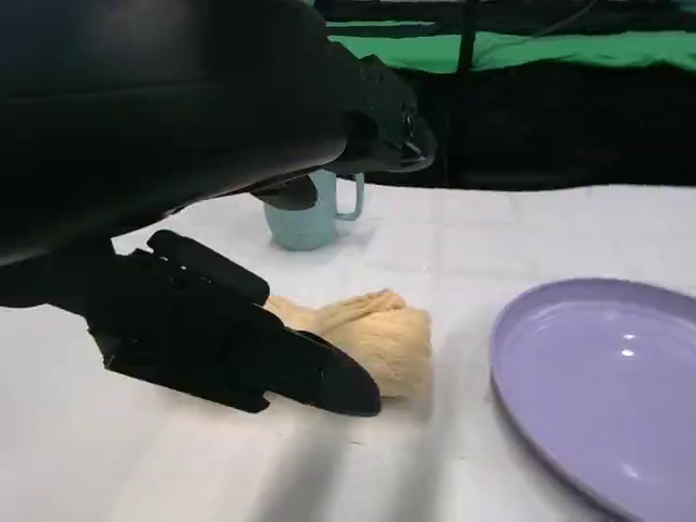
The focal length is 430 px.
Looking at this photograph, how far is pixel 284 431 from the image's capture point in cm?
25.7

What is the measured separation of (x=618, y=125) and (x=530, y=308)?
52.8 centimetres

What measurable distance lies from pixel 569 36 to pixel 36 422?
958mm

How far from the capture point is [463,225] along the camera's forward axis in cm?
45.9

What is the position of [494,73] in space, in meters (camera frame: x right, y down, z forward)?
(0.234, -0.318, 0.711)

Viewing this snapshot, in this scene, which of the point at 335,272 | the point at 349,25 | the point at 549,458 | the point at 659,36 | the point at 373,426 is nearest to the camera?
the point at 549,458

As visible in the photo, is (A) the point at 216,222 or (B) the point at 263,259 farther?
(A) the point at 216,222

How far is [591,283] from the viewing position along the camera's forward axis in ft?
1.09

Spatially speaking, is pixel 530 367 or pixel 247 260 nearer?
pixel 530 367

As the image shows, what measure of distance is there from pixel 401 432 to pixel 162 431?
5.71 inches

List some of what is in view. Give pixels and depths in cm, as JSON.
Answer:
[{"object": "plate", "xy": [598, 381], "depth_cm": 27.4}, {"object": "towel", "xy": [370, 335], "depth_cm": 26.8}]

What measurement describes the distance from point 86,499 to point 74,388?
0.09 metres

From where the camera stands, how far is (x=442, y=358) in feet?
0.99

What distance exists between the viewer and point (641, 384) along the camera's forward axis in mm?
270

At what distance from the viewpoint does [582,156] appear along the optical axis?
719mm

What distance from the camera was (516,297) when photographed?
1.057ft

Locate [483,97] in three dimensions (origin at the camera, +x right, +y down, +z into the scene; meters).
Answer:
(0.223, -0.286, 0.733)

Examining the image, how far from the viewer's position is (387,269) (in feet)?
1.30
